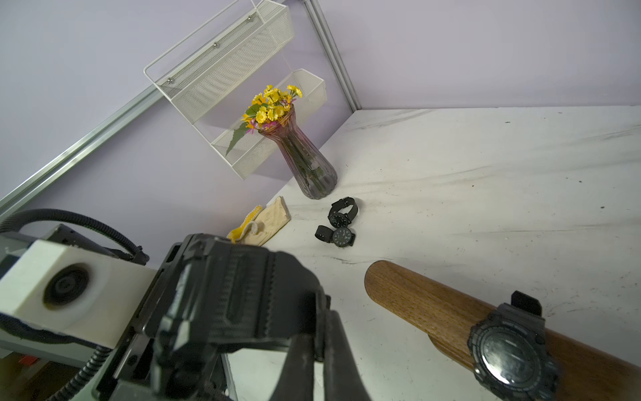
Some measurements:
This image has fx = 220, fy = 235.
**Question:** Which direction on screen, down or up, brings the black watch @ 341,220 to the wooden stand @ 437,308?
**Answer:** down

**Question:** Suppose the fingers open to 90 millimeters. Is the black watch too wide to slip between them? True or false?
**Answer:** false

**Question:** What depth direction, closer to the camera or farther from it, takes the wooden stand @ 437,308 to the black watch?
**Answer:** farther

